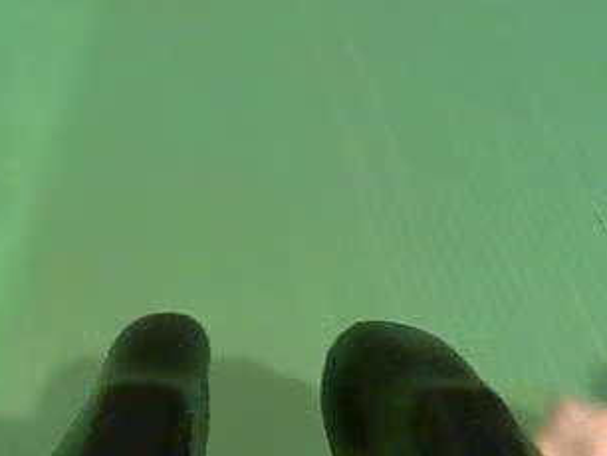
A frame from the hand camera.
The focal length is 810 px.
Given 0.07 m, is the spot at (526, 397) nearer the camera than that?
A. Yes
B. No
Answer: B. No
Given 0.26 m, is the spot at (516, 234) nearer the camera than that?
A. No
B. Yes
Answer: B. Yes
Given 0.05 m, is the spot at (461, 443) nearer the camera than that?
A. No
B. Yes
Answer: A. No
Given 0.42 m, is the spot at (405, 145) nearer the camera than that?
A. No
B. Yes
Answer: B. Yes
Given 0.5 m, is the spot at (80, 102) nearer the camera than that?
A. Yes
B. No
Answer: A. Yes
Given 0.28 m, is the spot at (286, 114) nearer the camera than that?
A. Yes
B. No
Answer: A. Yes
